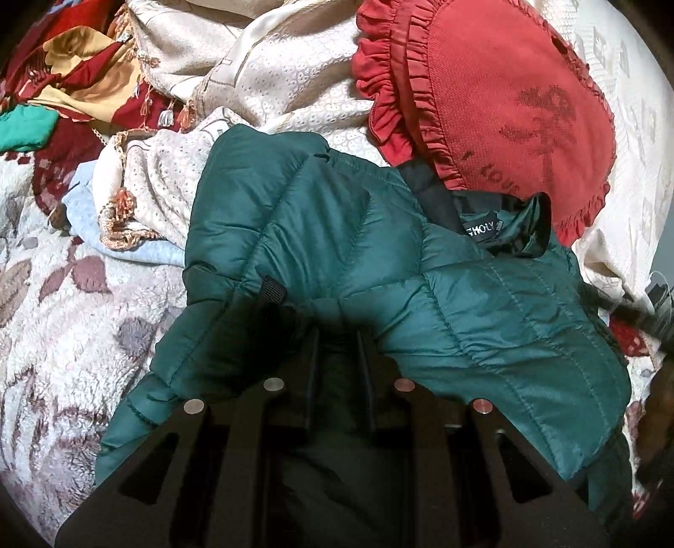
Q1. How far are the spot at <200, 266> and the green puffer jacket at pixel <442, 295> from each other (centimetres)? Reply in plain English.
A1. Just about 12.3 centimeters.

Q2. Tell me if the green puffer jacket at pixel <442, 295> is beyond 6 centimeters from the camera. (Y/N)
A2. Y

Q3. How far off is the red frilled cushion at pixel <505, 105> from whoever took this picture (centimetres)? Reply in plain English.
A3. Approximately 16.9 centimeters.

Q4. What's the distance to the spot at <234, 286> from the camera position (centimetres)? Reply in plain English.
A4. Roughly 10.8 centimeters.

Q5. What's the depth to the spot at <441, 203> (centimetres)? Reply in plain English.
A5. 21.6 centimeters from the camera.

